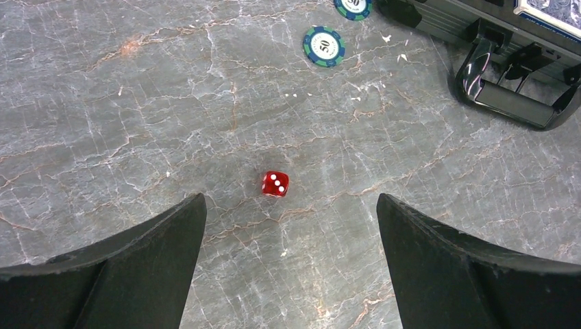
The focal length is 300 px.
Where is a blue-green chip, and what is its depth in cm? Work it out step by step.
Position in the image: (323, 44)
Edge pixels: (303, 46), (344, 46)
Apparent span = 344 - 303 = 41 px
Real span ≈ 3.9 cm
Distance from the camera = focal length * real span / apparent span = 300 * 3.9 / 41 = 28.5 cm
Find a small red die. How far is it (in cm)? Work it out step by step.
Position in the image: (275, 179)
Edge pixels: (263, 181), (288, 186)
Apparent span = sqrt((288 - 263)^2 + (186 - 181)^2) = 25 px
Real span ≈ 1.9 cm
Distance from the camera = focal length * real span / apparent span = 300 * 1.9 / 25 = 22.8 cm
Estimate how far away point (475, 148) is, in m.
0.298
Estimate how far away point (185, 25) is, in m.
0.243
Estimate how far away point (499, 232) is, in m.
0.288
